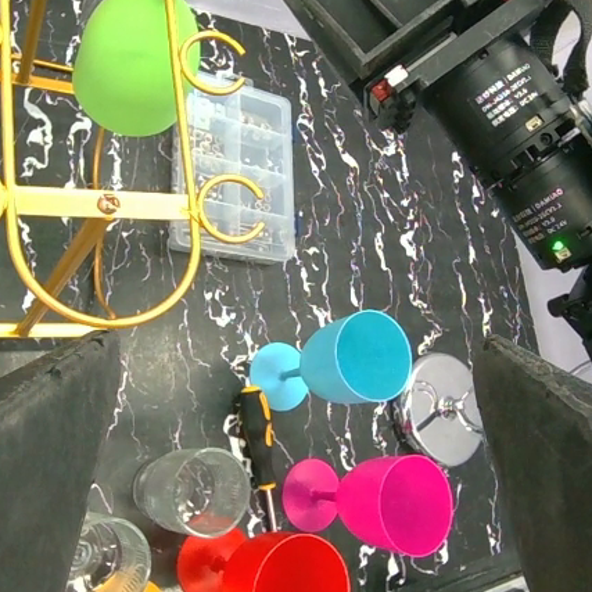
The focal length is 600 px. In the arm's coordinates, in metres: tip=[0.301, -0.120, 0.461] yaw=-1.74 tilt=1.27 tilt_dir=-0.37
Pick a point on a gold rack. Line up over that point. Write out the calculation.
Gold rack: pixel (100, 205)
Going straight down, the gripper lands at: (7, 438)
Error right in the picture ≈ -0.024 m (measured in the arm's xy plane; from this camera angle, the point appears right of the landing spot)
Error up in the picture ≈ 0.077 m
Picture right, in the arm's axes = (cos(yaw), sin(yaw)) = (cos(-1.74), sin(-1.74)) = (-0.168, -0.986)
Picture up, in the arm's axes = (-sin(yaw), cos(yaw)) = (0.986, -0.168)
Move = error right * picture right + error up * picture up = -0.024 * (-0.168, -0.986) + 0.077 * (0.986, -0.168) = (0.080, 0.011) m
Goal = tip + move = (0.301, -0.120) + (0.080, 0.011) = (0.381, -0.109) m
Length of the move = sqrt(0.080^2 + 0.011^2) = 0.081 m
Lined up to begin with (within 0.02 m)? 0.081 >= 0.02, so no
